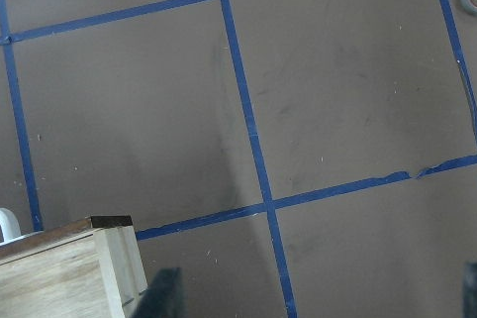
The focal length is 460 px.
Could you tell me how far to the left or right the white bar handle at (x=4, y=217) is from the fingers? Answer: 23.1 centimetres to the left, more or less.
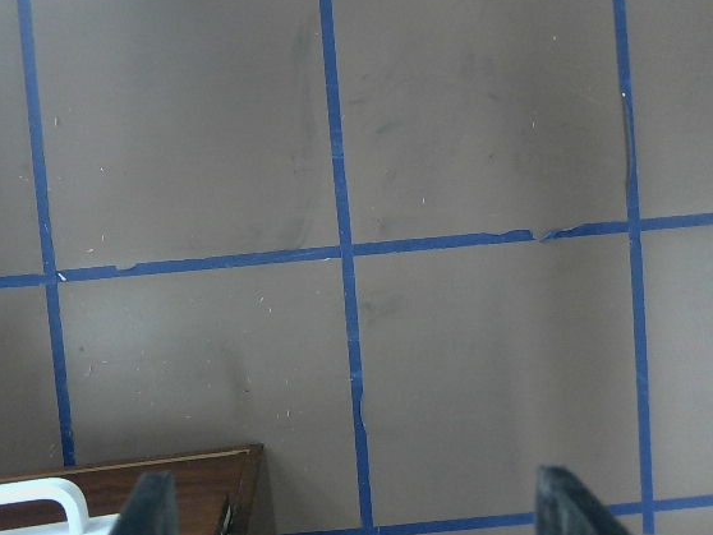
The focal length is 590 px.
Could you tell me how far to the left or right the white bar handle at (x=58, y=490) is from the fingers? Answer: 16.8 centimetres to the left, more or less.
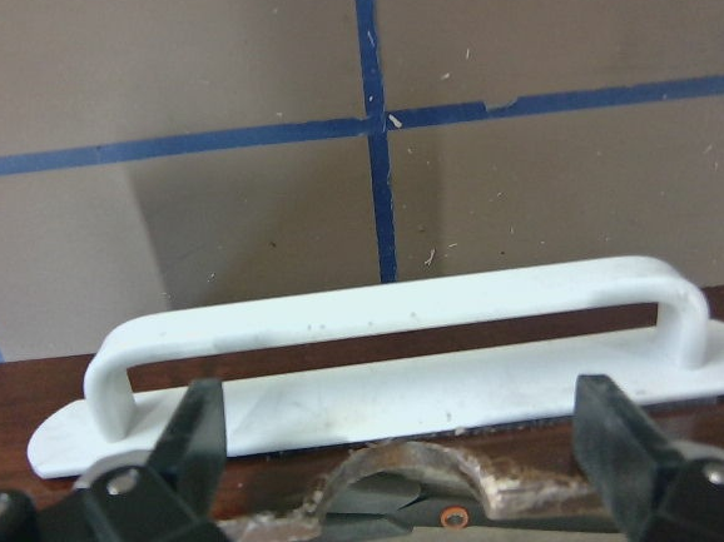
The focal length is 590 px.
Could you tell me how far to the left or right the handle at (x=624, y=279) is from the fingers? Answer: 6.9 centimetres to the right, more or less.
